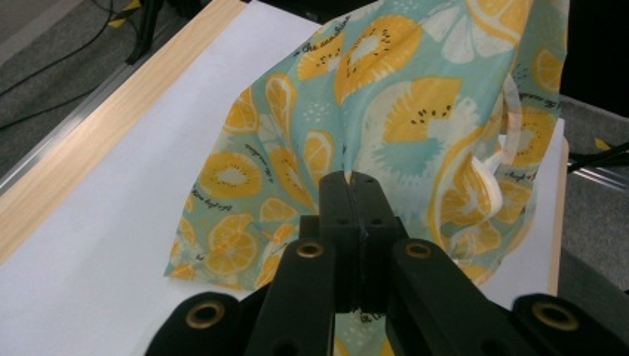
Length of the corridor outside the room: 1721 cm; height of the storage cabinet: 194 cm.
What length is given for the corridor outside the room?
1721 cm
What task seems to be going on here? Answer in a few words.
Grasping or handling a fabric item
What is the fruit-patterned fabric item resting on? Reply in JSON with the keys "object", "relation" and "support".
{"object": "fruit-patterned fabric item", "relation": "on", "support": "white tabletop"}
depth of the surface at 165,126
approx. 15in
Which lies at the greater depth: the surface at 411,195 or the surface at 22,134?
the surface at 22,134
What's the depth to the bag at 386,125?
approx. 5in
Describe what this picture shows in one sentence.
A black robot gripper reaches over a white-topped table toward a teal fabric item printed with yellow citrus and kiwi slices.
